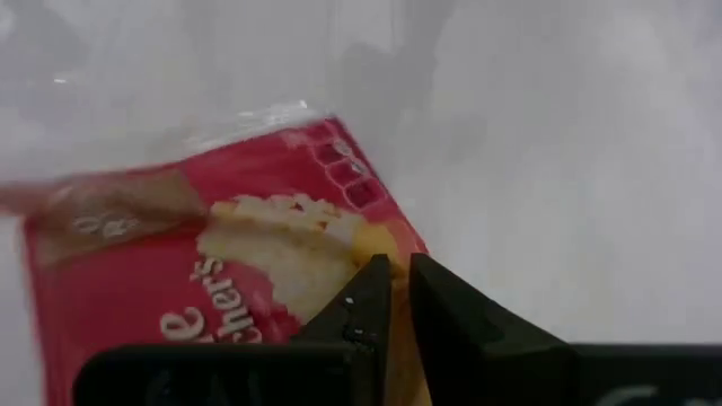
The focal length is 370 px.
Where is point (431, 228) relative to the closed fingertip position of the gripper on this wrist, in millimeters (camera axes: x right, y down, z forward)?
(15, -10, 24)

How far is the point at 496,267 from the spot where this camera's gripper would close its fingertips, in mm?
42

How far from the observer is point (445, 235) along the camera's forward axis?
0.132 meters

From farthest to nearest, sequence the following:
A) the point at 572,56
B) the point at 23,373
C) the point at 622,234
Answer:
the point at 572,56 → the point at 622,234 → the point at 23,373

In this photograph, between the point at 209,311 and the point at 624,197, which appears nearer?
the point at 209,311

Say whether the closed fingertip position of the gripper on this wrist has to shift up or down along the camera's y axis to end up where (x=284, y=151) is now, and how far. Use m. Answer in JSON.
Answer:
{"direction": "up", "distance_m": 0.037}

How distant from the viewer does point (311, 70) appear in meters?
0.162

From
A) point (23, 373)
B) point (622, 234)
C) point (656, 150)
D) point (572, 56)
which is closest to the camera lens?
point (23, 373)

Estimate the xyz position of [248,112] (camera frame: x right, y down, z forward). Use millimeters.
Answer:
(-46, -37, 147)

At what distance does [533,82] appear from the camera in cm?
17.3

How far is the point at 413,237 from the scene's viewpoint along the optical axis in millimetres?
112

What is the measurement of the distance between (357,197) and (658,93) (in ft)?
0.556

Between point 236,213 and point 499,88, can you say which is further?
point 499,88

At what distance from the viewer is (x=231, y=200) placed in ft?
0.380

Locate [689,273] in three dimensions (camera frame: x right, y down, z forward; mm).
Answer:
(123, 26, 136)

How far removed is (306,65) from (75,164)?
0.317 feet

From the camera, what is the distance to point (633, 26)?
0.202 m

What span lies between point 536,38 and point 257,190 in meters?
0.164

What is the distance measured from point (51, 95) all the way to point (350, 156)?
0.120 meters

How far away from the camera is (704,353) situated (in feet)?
0.114

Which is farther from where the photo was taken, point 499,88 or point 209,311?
point 499,88

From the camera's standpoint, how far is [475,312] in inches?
2.67

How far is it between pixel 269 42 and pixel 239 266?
11.0 centimetres

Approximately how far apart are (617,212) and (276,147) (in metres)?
0.135

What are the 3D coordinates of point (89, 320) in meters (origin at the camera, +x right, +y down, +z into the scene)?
(-0.073, 0.031, 0.097)

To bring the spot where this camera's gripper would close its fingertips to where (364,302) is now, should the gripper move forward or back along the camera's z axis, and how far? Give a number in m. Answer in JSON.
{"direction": "back", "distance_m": 0.037}

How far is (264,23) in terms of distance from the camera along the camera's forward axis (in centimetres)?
17.2
